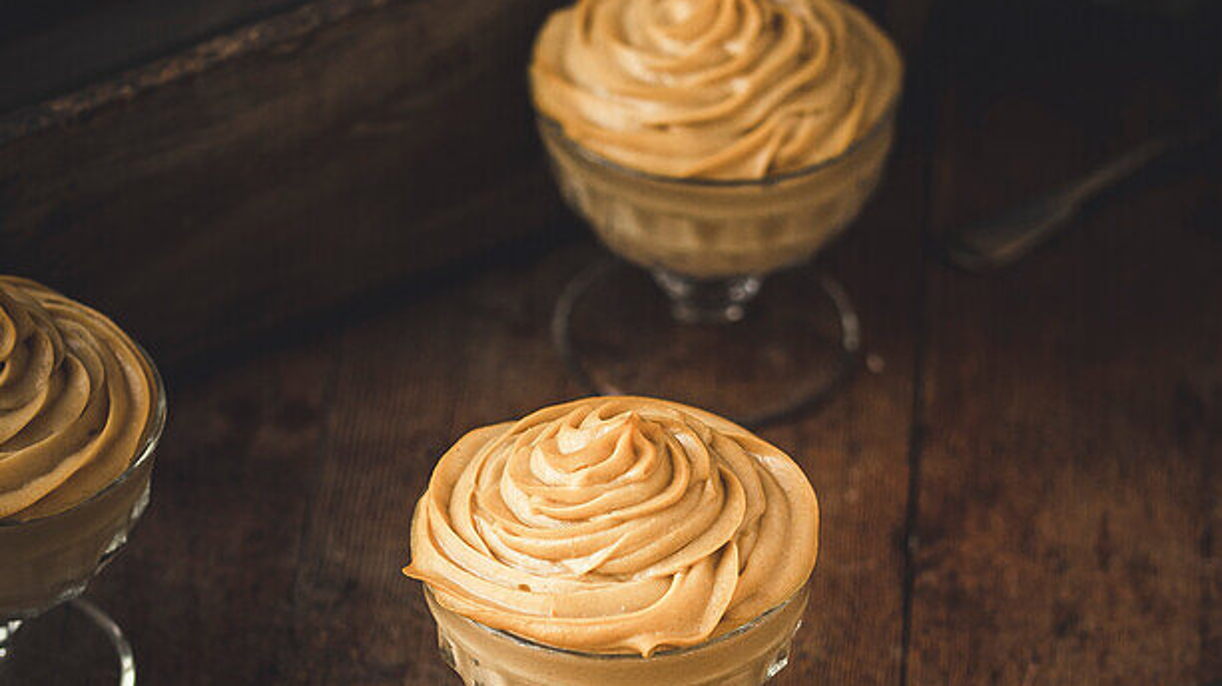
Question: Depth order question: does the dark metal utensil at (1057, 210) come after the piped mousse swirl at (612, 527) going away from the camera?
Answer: yep

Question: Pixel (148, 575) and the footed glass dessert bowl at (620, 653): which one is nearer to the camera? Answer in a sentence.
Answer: The footed glass dessert bowl at (620, 653) is closer to the camera.

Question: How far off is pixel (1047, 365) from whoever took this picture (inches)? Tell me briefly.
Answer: Around 32.5 inches.

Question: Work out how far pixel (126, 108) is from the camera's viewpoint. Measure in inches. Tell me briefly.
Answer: 29.0 inches or so.

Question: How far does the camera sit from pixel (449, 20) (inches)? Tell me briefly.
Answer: About 30.8 inches.

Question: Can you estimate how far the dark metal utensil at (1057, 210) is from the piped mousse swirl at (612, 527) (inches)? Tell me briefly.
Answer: About 10.0 inches, straight-line.

